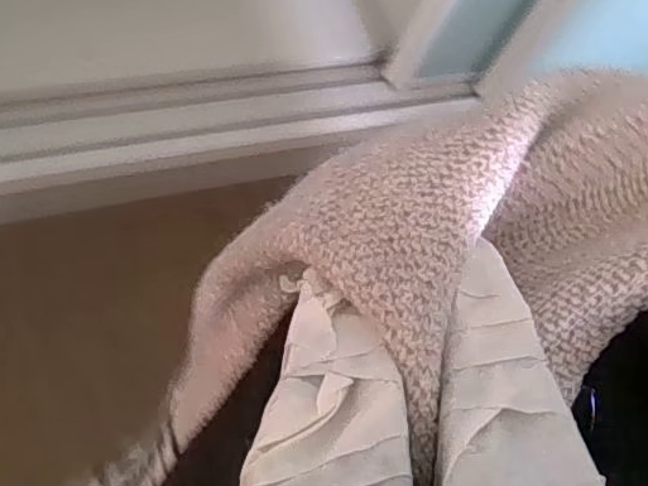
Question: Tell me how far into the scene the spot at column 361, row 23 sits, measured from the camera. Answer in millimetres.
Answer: 1085 mm.

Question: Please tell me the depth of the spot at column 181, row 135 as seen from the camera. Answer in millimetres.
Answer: 932 mm or so.

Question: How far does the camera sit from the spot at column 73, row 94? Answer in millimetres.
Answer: About 902 mm.

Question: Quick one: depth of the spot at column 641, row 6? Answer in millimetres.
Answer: It's roughly 898 mm from the lens.

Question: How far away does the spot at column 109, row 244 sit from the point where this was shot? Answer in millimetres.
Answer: Its depth is about 906 mm.

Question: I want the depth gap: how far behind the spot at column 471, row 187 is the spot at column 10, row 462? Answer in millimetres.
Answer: That's about 648 mm.

